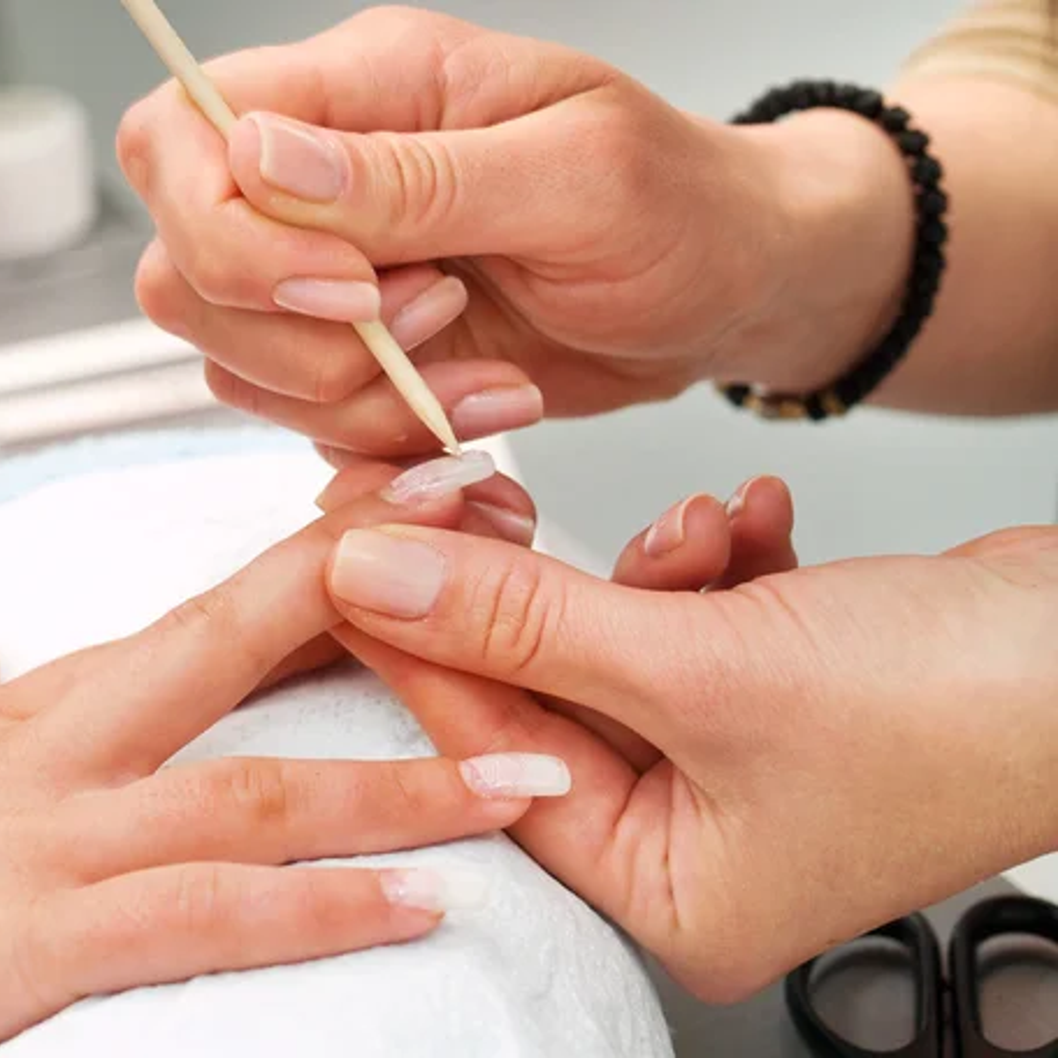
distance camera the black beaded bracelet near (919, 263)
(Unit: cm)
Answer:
~42.7 cm
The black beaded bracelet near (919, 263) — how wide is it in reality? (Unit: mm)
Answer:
~58 mm
